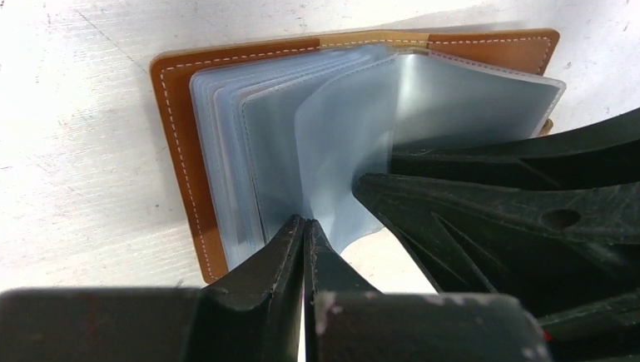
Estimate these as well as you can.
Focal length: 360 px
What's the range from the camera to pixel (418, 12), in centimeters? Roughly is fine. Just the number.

14

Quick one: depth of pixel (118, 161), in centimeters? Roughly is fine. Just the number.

13

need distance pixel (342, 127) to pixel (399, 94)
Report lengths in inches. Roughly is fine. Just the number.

1

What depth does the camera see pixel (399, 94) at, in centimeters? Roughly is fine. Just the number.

15

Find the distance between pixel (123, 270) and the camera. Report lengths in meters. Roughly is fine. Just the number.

0.15

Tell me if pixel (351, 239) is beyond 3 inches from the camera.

Yep.

